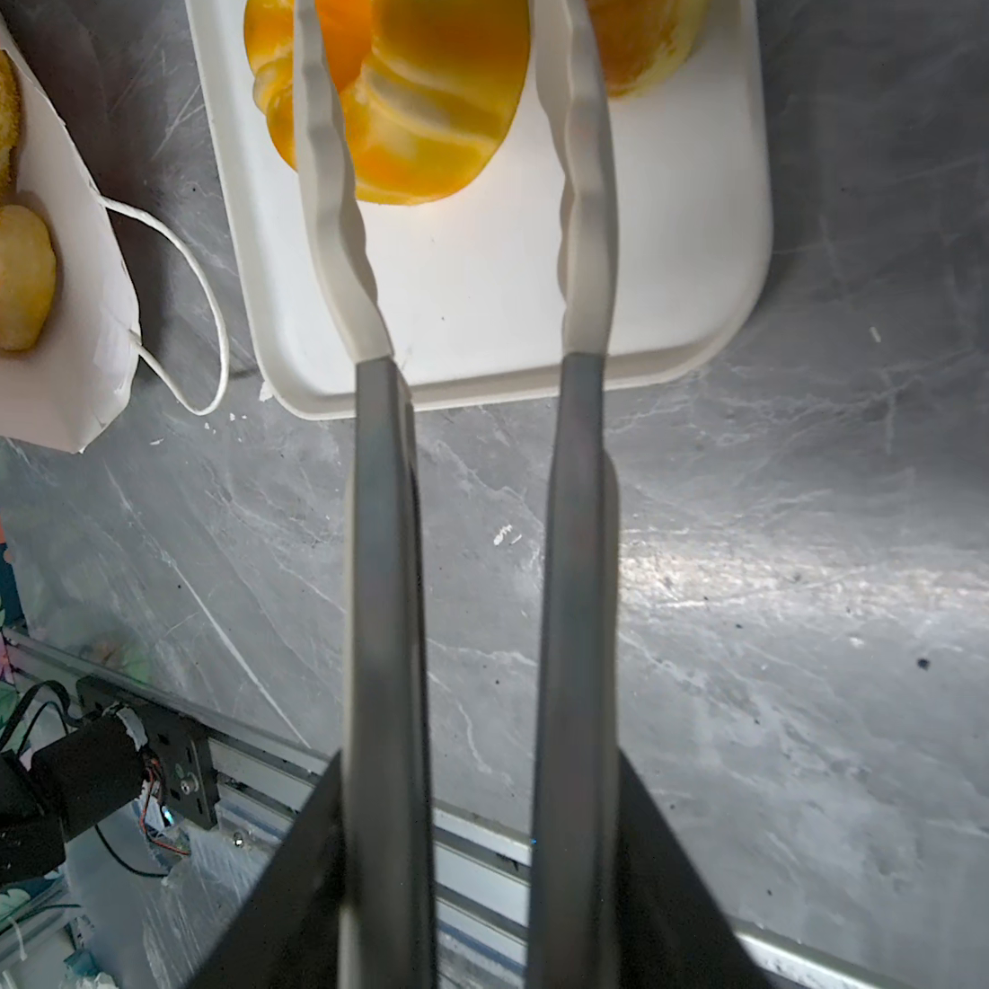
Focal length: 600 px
Please say whether the small seeded bun lies to the right of the robot's hand.
=> no
Along the tool's pointing axis, how far past the tip is the small seeded bun? I need it in m. Leave out the unit.
=> 0.313
